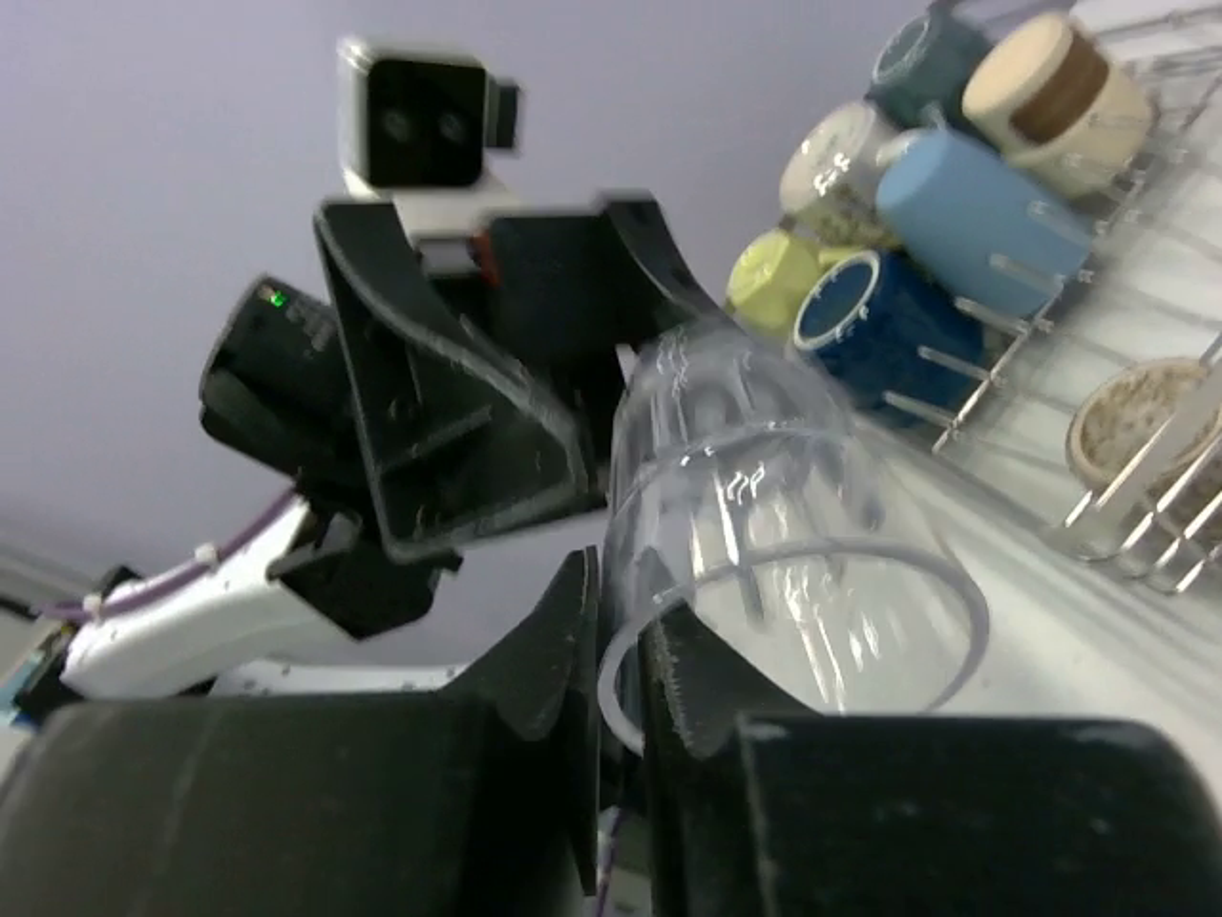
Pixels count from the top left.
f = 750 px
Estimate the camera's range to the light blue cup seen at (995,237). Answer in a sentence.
The distance between the camera and the light blue cup seen at (995,237) comes out to 41.0 centimeters.
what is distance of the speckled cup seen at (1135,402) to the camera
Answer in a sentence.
The z-distance from the camera to the speckled cup seen at (1135,402) is 31.3 centimeters.
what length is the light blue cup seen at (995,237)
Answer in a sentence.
Based on the photo, the length of the light blue cup seen at (995,237) is estimated at 11.6 centimeters.
